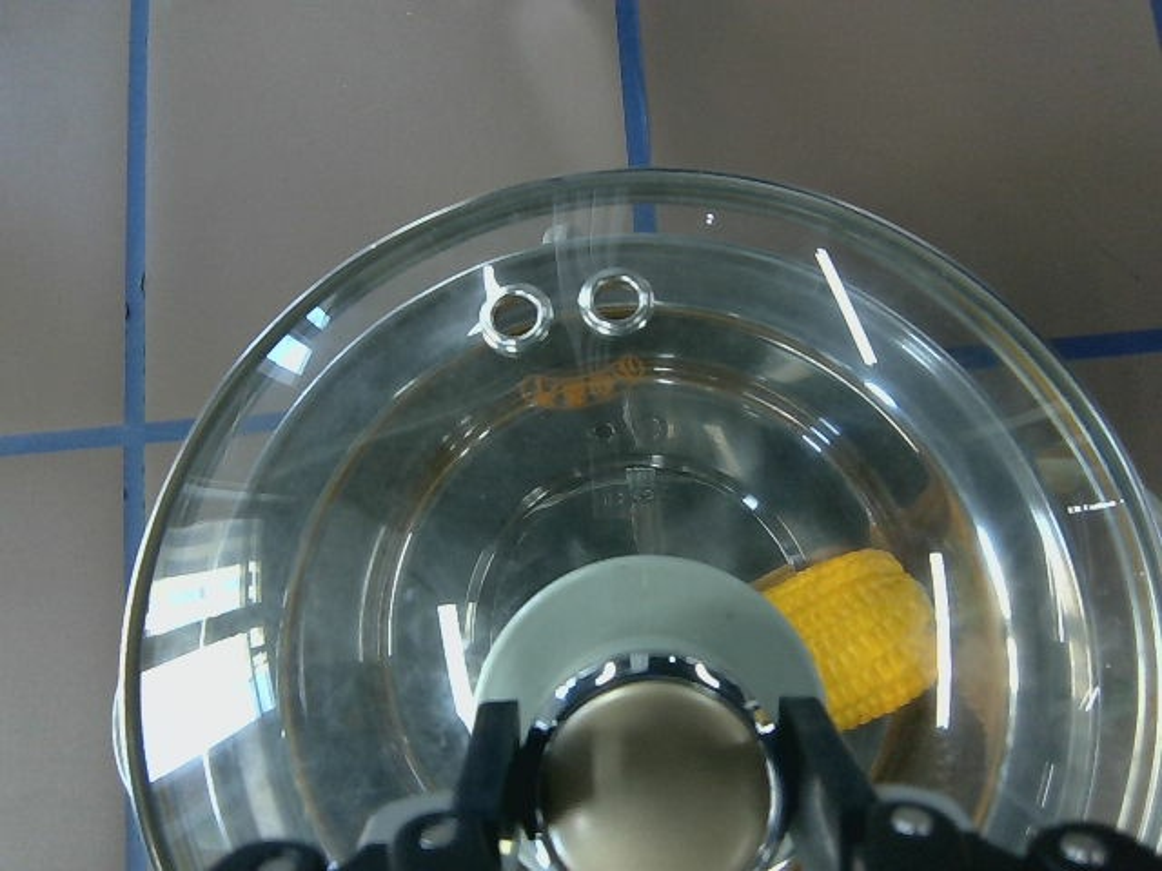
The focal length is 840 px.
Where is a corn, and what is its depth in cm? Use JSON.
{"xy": [854, 636], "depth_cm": 22.4}
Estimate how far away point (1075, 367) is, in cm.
35.3
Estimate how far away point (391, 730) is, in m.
0.239
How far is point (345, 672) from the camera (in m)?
0.237
